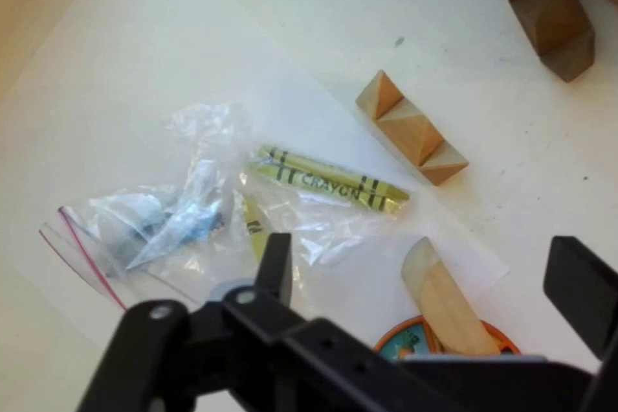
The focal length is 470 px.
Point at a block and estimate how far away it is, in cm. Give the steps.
Position in the image: (406, 125)
Opposite edges: (390, 109), (431, 153)
Size in the image = √((431 − 390)² + (153 − 109)²) = 60 px
Real size ≈ 3.1 cm
Distance = focal length × real size ÷ size in the image = 470 × 3.1 ÷ 60 = 24.3 cm
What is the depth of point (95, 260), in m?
0.24
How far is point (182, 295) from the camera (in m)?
0.29
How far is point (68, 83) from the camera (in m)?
0.28
